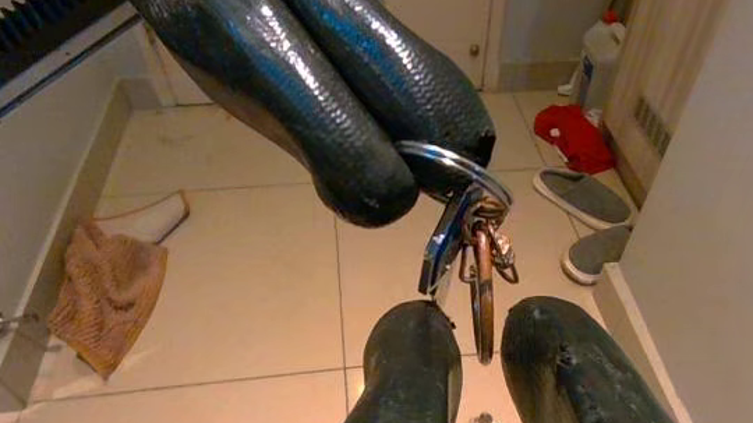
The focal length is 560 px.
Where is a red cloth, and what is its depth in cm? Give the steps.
Location: (575, 136)
Edge pixels: (561, 154), (593, 122)
Apparent size = sqrt((593 - 561)**2 + (154 - 122)**2) = 45 px
Physical size ~ 10.0 cm
Distance from the camera = focal length * physical size / apparent size = 560 * 10.0 / 45 = 124.4 cm
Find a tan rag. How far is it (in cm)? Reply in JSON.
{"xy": [102, 289], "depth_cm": 104.5}
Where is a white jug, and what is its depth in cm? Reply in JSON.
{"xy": [604, 56], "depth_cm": 122.5}
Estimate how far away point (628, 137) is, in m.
1.149
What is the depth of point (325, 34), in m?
0.088
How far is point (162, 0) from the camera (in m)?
0.088
